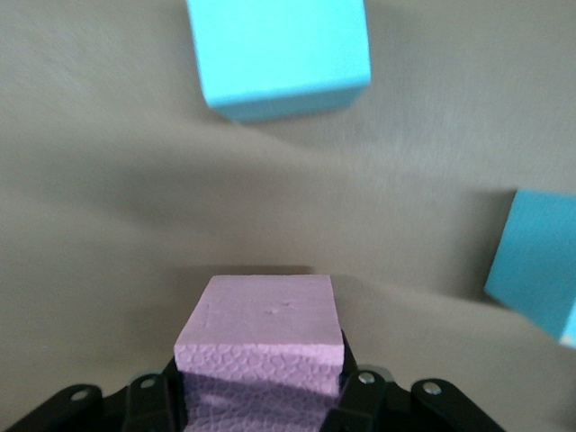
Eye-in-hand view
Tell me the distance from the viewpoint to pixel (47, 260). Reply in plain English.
Along the camera's viewing axis, pixel (47, 260) is 0.199 m out.

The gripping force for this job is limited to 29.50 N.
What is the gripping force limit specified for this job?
29.50 N

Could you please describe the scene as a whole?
The camera views a plain greyish-beige surface with soft shadows across it. A light purple block with a textured side sits between two black gripper fingers at the bottom of the view. One blue block is partly visible at the top, and another is partly visible at the right edge.

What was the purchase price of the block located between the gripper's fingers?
The photo cannot show that.

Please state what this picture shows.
The picture shows a pinkish-purple block between the black fingers of a gripper, with two bright blue blocks resting on a greyish surface.

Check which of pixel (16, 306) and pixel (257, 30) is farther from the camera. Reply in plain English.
From the camera's viewpoint, the farther of pixel (16, 306) and pixel (257, 30) is pixel (16, 306).

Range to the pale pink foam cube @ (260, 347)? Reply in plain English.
The distance between the lens and the pale pink foam cube @ (260, 347) is 0.120 m.

